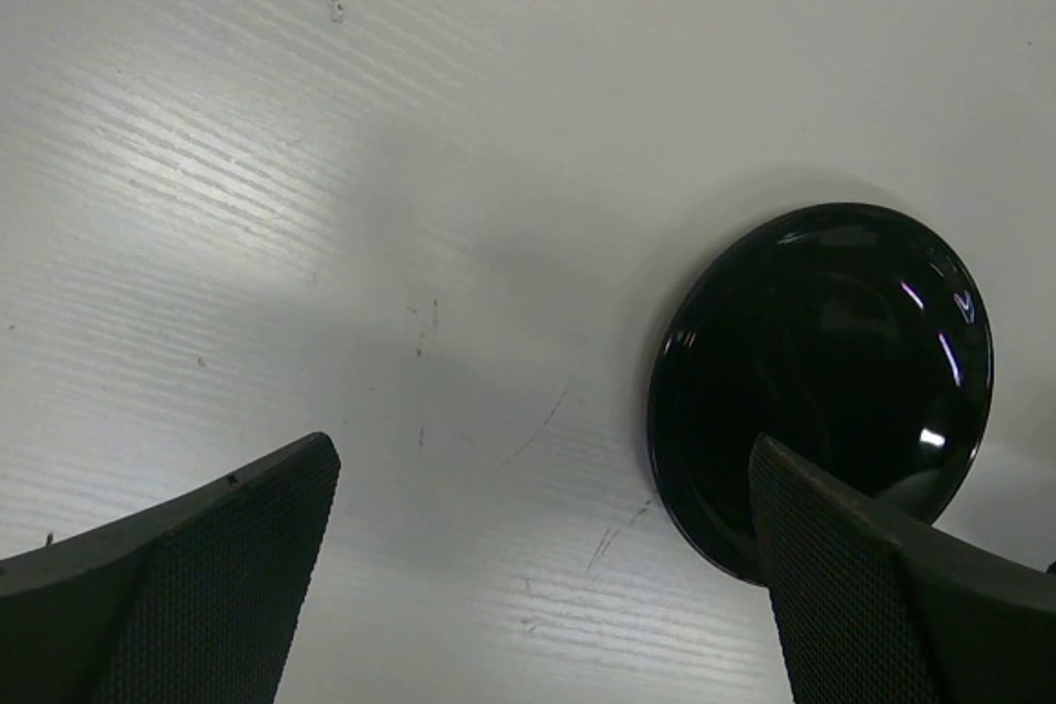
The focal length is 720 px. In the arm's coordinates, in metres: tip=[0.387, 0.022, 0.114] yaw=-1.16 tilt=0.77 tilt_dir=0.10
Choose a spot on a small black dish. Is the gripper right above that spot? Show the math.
Small black dish: pixel (832, 338)
Going straight down, the gripper lands at: (465, 372)
Gap right in the image ≈ 0.137 m
Gap up in the image ≈ 0.010 m
Image right, in the arm's axes = (cos(yaw), sin(yaw)) = (cos(-1.16), sin(-1.16)) = (0.399, -0.917)
Image up, in the arm's axes = (-sin(yaw), cos(yaw)) = (0.917, 0.399)
Move = gap right * image right + gap up * image up = 0.137 * (0.399, -0.917) + 0.010 * (0.917, 0.399) = (0.064, -0.122) m
New position = tip + move = (0.387, 0.022) + (0.064, -0.122) = (0.451, -0.100) m
Length of the move = sqrt(0.064^2 + (-0.122)^2) = 0.138 m
Lined up (within 0.02 m)? 0.138 >= 0.02, so no
